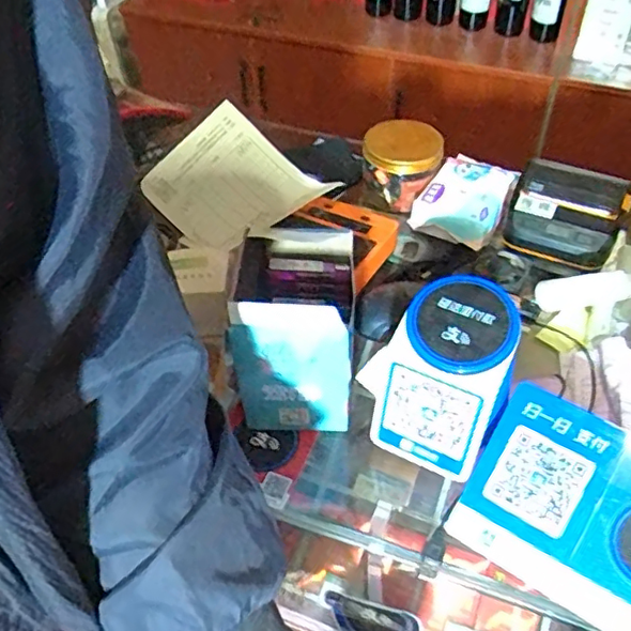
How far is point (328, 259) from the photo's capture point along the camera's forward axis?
0.495m

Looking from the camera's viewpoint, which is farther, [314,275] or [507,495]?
[314,275]

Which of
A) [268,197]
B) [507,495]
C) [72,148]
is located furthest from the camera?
[268,197]

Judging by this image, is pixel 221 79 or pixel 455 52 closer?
pixel 455 52

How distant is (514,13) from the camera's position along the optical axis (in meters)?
1.462

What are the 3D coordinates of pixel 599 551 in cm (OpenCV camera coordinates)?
(18.5, 15.4, 39.8)

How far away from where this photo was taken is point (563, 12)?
1.402 metres

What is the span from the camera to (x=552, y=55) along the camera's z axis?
1477 mm

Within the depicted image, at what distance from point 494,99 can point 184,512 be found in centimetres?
145.1

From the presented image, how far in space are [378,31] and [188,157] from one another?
3.832ft

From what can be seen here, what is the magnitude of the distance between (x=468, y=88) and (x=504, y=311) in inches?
46.51

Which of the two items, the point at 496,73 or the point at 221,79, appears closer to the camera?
the point at 496,73

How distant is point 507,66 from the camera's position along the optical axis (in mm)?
1480

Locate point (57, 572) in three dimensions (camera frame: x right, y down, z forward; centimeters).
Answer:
(-10.4, 10.4, 25.5)

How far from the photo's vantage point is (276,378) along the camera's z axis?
1.471 feet

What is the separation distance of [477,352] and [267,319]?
0.138 meters

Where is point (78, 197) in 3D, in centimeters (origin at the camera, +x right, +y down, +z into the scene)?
(-8.5, -4.2, 22.7)

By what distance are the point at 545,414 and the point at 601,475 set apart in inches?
2.05

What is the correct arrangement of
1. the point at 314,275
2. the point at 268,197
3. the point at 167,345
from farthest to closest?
the point at 268,197
the point at 314,275
the point at 167,345

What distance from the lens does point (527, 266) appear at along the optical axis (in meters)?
0.605

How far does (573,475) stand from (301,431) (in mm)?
205

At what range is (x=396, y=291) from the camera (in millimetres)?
555

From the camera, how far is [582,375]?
1.672 ft
